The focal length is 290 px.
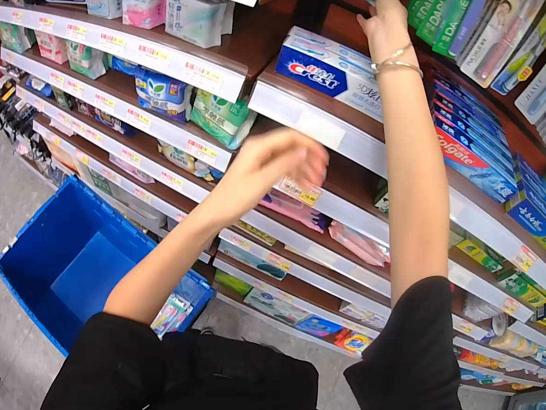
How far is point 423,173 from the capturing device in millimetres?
271

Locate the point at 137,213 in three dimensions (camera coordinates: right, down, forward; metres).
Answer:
(-0.504, 0.036, 0.998)

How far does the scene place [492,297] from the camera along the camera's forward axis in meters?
0.526

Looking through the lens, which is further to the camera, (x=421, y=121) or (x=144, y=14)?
(x=144, y=14)

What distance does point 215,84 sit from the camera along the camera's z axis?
0.378 metres

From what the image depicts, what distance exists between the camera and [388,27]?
0.265 metres

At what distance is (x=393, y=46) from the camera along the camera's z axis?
0.877 feet

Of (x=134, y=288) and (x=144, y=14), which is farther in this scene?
(x=144, y=14)

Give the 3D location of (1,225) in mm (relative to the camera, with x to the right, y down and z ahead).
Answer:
(-1633, 159, 1174)

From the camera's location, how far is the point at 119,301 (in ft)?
1.051

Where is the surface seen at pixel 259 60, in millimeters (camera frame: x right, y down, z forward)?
(-15, -208, 382)

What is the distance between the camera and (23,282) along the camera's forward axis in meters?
0.677

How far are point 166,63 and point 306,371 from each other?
634mm

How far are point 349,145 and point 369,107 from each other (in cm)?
6.7

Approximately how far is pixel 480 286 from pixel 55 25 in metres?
1.054

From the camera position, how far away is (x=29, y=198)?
4.280 feet

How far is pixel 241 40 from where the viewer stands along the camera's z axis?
1.376ft

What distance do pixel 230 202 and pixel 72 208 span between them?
0.872m

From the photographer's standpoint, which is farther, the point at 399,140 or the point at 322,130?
the point at 322,130

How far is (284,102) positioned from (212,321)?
1.251 meters

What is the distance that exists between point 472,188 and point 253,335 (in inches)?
49.23
